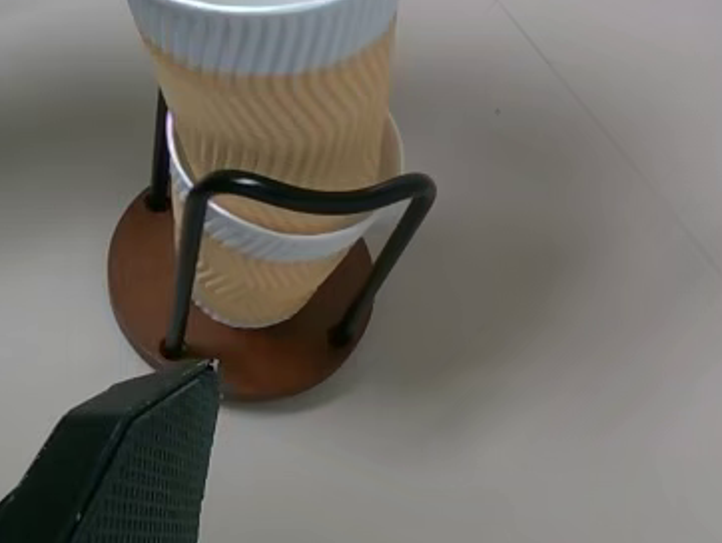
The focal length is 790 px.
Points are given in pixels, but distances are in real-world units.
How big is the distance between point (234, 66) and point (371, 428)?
172 mm

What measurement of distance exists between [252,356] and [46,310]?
7.7cm

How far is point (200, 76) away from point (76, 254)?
0.146m

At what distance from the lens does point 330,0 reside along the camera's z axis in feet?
0.558

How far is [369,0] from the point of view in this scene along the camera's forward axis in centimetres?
17.7

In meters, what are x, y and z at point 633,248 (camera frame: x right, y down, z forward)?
(0.137, -0.011, 0.387)

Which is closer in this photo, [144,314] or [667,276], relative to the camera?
[144,314]

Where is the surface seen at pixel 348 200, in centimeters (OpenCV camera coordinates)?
(-0.3, -1.9, 21.2)

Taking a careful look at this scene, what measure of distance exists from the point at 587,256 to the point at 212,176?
0.222m

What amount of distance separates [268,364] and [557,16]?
0.266m

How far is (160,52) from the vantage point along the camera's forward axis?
0.619 feet

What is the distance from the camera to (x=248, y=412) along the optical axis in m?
0.303

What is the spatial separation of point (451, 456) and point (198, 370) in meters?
0.231

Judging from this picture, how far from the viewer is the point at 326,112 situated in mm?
199

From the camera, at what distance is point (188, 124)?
20.8 cm

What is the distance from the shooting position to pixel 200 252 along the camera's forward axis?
0.841 ft

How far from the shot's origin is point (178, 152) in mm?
231

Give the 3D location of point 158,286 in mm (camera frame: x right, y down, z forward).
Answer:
(-76, 6, 305)

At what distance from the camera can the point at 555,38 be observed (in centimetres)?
43.1
